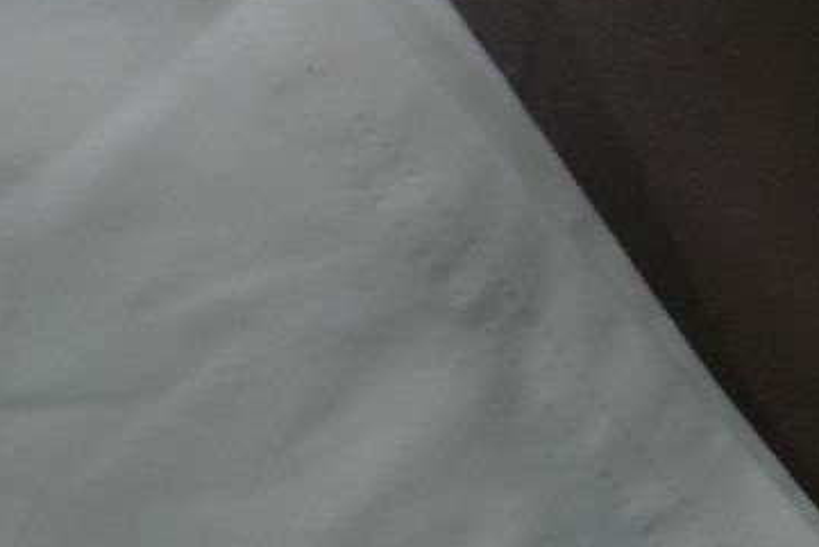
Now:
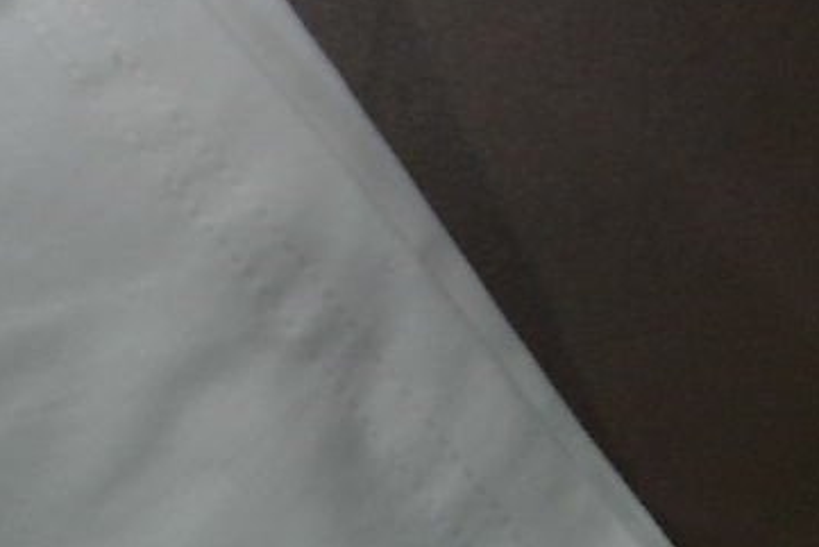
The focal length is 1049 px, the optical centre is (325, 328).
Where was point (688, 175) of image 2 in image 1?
[811, 168]
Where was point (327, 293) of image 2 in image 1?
[485, 271]
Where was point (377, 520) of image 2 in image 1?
[527, 471]
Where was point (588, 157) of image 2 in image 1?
[721, 152]
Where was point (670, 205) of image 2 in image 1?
[794, 195]
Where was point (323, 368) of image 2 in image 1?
[480, 337]
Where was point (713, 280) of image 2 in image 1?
out of view
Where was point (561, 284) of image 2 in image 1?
[695, 265]
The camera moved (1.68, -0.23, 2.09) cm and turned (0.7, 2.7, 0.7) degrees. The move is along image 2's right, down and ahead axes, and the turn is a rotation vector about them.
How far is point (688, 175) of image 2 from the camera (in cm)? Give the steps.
Match in image 1: (811, 168)
Lens distortion: small
Without the rotation = (811, 168) rotated by (-0.7, -2.7, -0.7) degrees = (750, 179)
Parallax in x = 750 - 688 = 62 px
Pixels from centre = 750 - 325 = 425 px
Depth = (focal length * move right - pixels from centre * move ahead) / parallax = (1049 * 1.68 - 425 * 2.09) / 62 = (1762.32 - 888.25) / 62 = 874.07 / 62 = 14.1 cm
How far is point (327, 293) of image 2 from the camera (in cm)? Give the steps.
Match in image 1: (485, 271)
Lens distortion: small
Without the rotation = (485, 271) rotated by (-0.7, -2.7, -0.7) degrees = (434, 283)
Parallax in x = 434 - 327 = 107 px
Pixels from centre = 434 - 325 = 109 px
Depth = (focal length * move right - pixels from centre * move ahead) / parallax = (1049 * 1.68 - 109 * 2.09) / 107 = (1762.32 - 227.81) / 107 = 1534.51 / 107 = 14.3 cm
